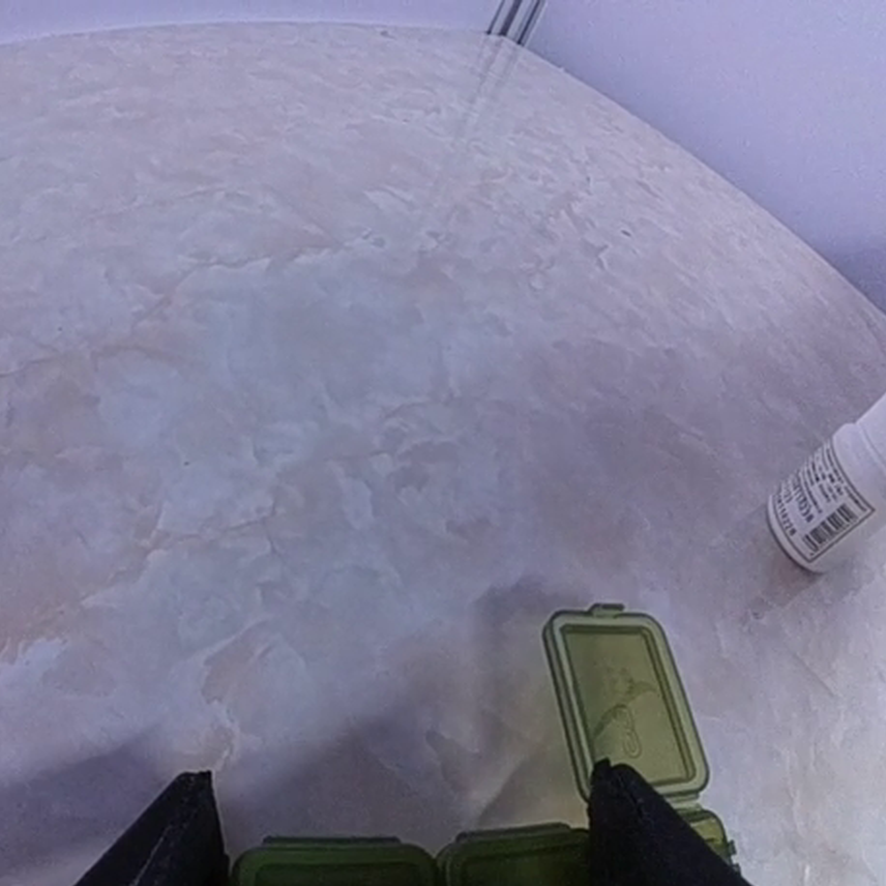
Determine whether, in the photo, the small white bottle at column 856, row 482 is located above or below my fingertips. In the photo, the small white bottle at column 856, row 482 is above the fingertips.
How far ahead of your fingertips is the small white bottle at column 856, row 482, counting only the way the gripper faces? Around 8.9 centimeters to go.
